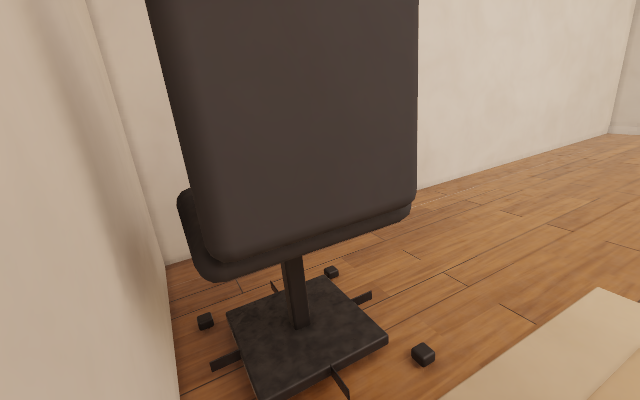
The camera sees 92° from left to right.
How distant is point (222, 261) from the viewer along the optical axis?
56.0cm

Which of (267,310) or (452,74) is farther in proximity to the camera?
(452,74)

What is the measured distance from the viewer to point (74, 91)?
1.998 ft

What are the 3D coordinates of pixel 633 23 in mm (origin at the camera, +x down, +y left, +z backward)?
(-1891, -3359, -3317)

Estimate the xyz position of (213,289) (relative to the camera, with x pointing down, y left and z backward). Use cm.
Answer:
(40.9, 48.7, -141.6)

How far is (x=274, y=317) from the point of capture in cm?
108.1

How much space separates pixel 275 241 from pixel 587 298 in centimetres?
120.3

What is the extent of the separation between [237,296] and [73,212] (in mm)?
1025

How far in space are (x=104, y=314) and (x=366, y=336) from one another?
743 mm

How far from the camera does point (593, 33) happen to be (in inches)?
119.64

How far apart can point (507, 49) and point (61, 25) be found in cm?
290.8

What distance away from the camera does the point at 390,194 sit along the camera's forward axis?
0.684m

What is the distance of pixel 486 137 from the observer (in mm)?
2668

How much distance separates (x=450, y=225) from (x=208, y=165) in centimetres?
162.2

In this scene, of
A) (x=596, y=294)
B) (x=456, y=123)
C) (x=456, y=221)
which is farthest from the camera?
(x=456, y=123)

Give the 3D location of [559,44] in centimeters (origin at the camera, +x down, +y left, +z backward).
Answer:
(-141.9, -218.5, -282.4)

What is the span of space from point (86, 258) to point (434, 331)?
102.3 centimetres

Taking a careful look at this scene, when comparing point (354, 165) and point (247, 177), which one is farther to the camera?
point (354, 165)

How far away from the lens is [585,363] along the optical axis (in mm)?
871

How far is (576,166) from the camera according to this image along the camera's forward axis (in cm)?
261.7

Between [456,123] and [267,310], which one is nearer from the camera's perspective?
[267,310]

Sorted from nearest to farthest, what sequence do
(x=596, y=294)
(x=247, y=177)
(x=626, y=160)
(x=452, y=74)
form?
(x=247, y=177) < (x=596, y=294) < (x=452, y=74) < (x=626, y=160)

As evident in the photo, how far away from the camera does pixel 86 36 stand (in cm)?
100.5
